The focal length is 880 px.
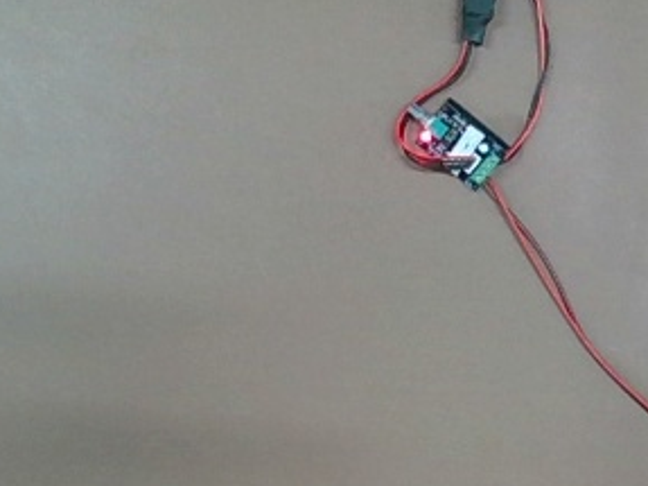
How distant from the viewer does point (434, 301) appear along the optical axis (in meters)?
0.561

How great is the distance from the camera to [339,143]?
56.6cm

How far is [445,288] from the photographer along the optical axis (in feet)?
1.838

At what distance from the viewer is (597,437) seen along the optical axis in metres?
0.550

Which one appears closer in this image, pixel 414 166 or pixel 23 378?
pixel 414 166

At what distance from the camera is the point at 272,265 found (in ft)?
1.882

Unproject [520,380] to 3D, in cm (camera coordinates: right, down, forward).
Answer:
(12.8, 8.9, 55.6)

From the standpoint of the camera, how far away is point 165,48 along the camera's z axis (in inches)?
22.72

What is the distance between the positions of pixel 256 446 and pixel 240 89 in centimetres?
22.8

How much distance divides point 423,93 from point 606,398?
0.748 feet

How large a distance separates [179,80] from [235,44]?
4.2cm

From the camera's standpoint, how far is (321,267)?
57.0 cm

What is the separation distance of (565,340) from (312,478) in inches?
7.50

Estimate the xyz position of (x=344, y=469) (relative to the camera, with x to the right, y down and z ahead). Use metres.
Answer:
(0.013, 0.150, 0.572)

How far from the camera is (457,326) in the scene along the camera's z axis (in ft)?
1.837

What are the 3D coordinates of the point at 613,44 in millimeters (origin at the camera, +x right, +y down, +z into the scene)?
(180, -124, 542)

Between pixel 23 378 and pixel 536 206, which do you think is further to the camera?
pixel 23 378

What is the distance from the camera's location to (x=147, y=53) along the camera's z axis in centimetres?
57.9

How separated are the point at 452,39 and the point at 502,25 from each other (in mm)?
32

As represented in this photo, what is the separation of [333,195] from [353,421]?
0.481ft
